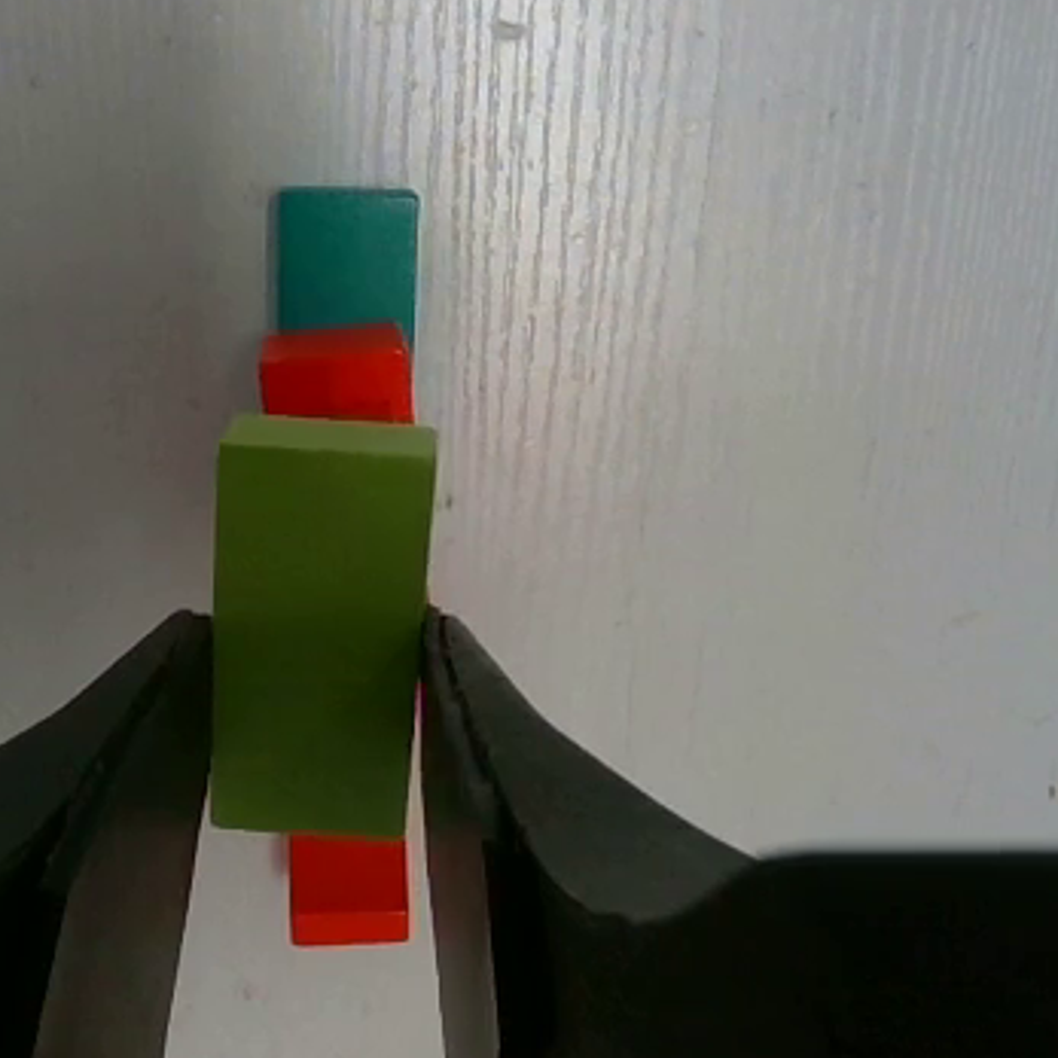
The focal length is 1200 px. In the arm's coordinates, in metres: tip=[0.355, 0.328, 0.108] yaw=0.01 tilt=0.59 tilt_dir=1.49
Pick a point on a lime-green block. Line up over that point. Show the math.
Lime-green block: at (321, 623)
Spot straight below the gripper: (316, 638)
Offset right in the image ≈ 0.001 m
Offset up in the image ≈ 0.004 m
Image right, in the arm's axes = (cos(yaw), sin(yaw)) = (cos(0.01), sin(0.01)) = (1.000, 0.010)
Image up, in the arm's axes = (-sin(yaw), cos(yaw)) = (-0.010, 1.000)
Move = offset right * image right + offset up * image up = 0.001 * (1.000, 0.010) + 0.004 * (-0.010, 1.000) = (0.001, 0.004) m
Goal = tip + move = (0.355, 0.328) + (0.001, 0.004) = (0.356, 0.332) m
Distance to move = sqrt(0.001^2 + 0.004^2) = 0.004 m
Lined up to begin with (within 0.02 m)? 0.004 < 0.02, so yes
